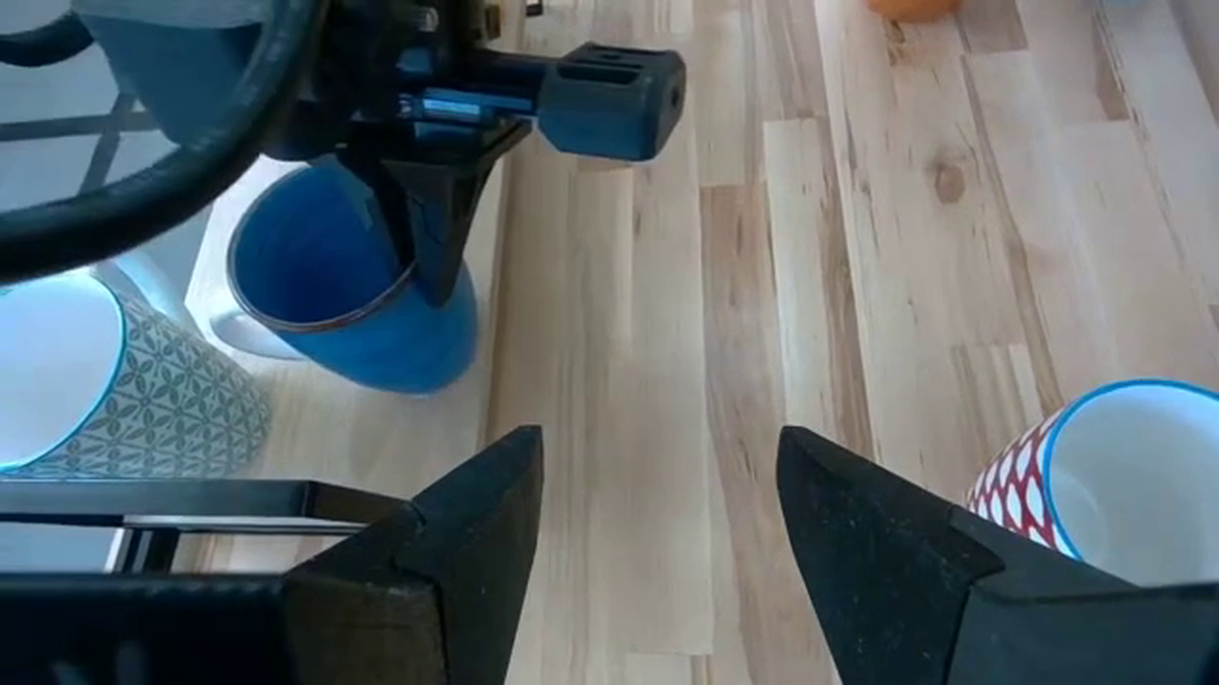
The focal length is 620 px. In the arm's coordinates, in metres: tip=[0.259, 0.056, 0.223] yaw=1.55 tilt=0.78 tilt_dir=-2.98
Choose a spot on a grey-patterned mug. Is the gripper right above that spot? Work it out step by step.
Grey-patterned mug: at (96, 381)
Where the gripper would land: (716, 563)
Error right in the picture: about -0.246 m
Error up in the picture: about 0.063 m
Picture right, in the arm's axes = (cos(yaw), sin(yaw)) = (cos(1.55), sin(1.55)) = (0.021, 1.000)
Picture up, in the arm's axes = (-sin(yaw), cos(yaw)) = (-1.000, 0.021)
Move = error right * picture right + error up * picture up = -0.246 * (0.021, 1.000) + 0.063 * (-1.000, 0.021) = (-0.068, -0.245) m
Target = tip + move = (0.259, 0.056) + (-0.068, -0.245) = (0.191, -0.189) m
Length of the move = sqrt((-0.068)^2 + (-0.245)^2) = 0.254 m
Lined up (within 0.02 m)? 0.254 >= 0.02, so no
